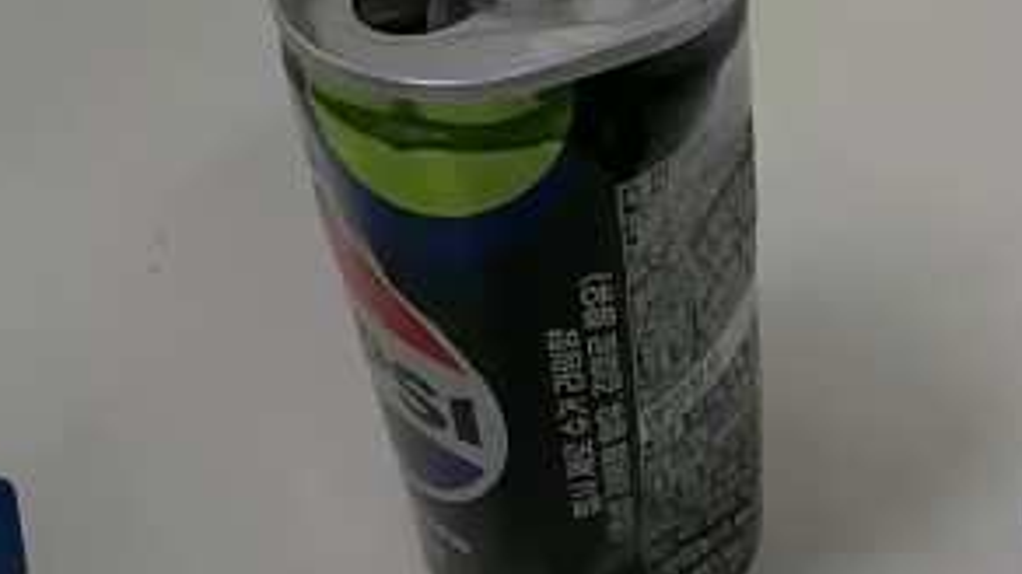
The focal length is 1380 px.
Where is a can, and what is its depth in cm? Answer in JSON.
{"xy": [530, 141], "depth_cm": 13.6}
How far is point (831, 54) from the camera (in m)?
0.30
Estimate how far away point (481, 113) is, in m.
0.13
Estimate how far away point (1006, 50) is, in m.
0.29
